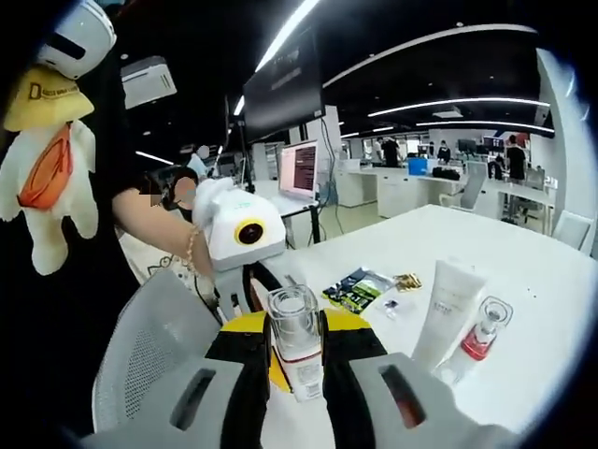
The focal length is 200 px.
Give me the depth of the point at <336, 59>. Approx. 229.0 cm
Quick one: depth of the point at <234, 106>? Approx. 348.4 cm
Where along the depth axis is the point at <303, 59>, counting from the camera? Approx. 48.1 cm
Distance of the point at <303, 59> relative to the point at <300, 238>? Approx. 193.0 cm
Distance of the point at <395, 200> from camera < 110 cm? No
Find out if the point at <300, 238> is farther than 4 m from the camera No
